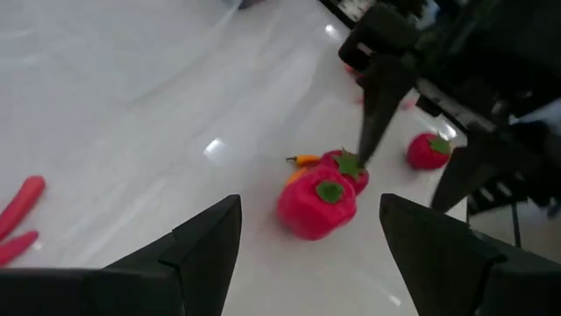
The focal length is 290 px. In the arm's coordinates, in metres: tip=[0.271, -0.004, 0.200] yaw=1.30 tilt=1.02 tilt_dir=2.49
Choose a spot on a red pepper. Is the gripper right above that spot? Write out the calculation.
Red pepper: at (316, 204)
Where the gripper would land: (179, 283)
Gap right in the picture: about 0.100 m
Gap up in the picture: about 0.069 m
Picture right, in the arm's axes = (cos(yaw), sin(yaw)) = (cos(1.30), sin(1.30)) = (0.267, 0.964)
Picture up, in the arm's axes = (-sin(yaw), cos(yaw)) = (-0.964, 0.267)
Move = gap right * picture right + gap up * picture up = 0.100 * (0.267, 0.964) + 0.069 * (-0.964, 0.267) = (-0.040, 0.115) m
Target = tip + move = (0.271, -0.004) + (-0.040, 0.115) = (0.231, 0.111) m
Length of the move = sqrt((-0.040)^2 + 0.115^2) = 0.122 m
Lined up (within 0.02 m)? 0.122 >= 0.02, so no
